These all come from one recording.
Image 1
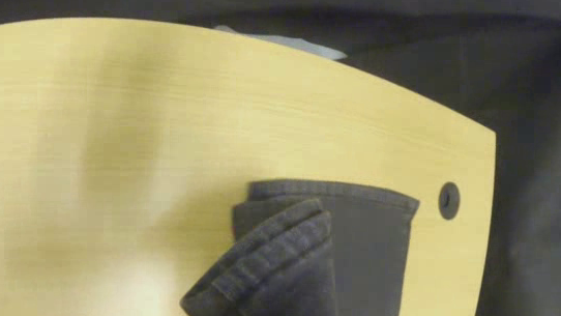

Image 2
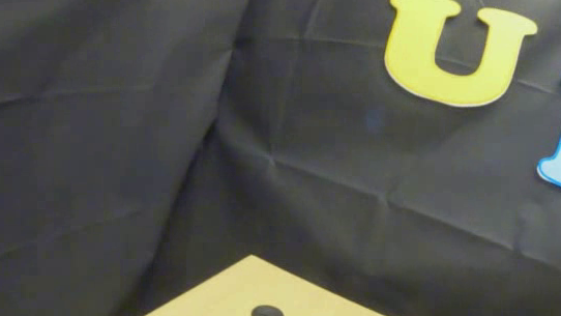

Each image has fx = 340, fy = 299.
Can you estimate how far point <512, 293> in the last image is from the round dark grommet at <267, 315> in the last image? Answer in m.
It's about 0.575 m.
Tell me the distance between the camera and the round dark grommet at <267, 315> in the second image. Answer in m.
Maybe 0.546 m.
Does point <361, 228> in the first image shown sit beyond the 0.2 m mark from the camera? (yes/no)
yes
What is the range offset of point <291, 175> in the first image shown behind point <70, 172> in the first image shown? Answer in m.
My estimate is 0.108 m.
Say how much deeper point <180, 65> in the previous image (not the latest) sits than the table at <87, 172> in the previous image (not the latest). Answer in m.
Point <180, 65> in the previous image (not the latest) sits 0.047 m further back.
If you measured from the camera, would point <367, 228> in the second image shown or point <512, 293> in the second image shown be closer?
I'd say point <512, 293> in the second image shown.
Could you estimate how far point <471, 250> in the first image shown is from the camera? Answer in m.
Approximately 0.522 m.
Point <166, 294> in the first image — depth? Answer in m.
Looks like 0.261 m.
